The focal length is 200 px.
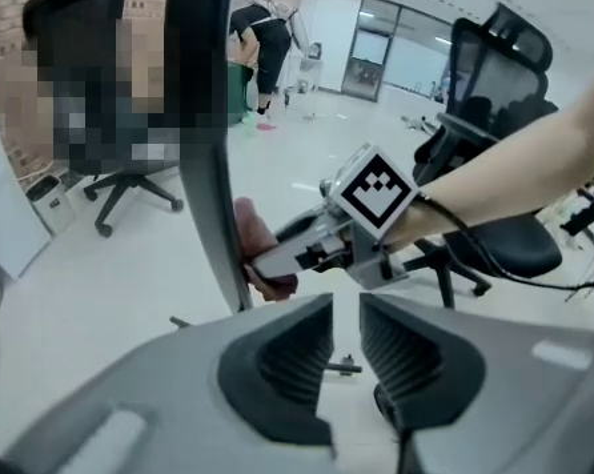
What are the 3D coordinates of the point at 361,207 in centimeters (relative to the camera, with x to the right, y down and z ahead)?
(5.6, -2.5, 16.8)

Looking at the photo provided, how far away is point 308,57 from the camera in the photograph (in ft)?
9.78

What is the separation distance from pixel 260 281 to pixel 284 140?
63.24 inches

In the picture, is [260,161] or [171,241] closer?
[171,241]

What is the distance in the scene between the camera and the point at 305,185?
3.856ft

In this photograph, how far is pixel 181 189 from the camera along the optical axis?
1037mm

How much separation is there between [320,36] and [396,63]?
1.60m

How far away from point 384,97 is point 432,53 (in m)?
1.42

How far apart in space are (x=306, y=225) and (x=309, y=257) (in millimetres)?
58

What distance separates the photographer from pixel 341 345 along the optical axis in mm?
602

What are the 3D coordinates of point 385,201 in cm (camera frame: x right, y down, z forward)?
(7.8, -3.0, 16.6)

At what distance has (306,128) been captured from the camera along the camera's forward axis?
73.10 inches

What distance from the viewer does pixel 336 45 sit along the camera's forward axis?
276.3 centimetres

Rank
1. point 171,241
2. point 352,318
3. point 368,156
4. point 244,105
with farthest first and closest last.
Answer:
1. point 244,105
2. point 171,241
3. point 352,318
4. point 368,156

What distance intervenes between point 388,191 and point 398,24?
4.63m

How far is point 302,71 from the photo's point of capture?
3.13 m

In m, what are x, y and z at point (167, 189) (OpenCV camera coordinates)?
(-0.714, -0.229, 1.027)

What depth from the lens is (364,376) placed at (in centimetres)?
55.8

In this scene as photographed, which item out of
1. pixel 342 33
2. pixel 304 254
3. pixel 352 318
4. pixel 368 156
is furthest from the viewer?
pixel 342 33

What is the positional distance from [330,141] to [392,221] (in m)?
1.74

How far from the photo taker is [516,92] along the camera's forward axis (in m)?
0.26

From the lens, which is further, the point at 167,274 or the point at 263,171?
the point at 263,171

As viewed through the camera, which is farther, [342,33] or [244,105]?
[342,33]
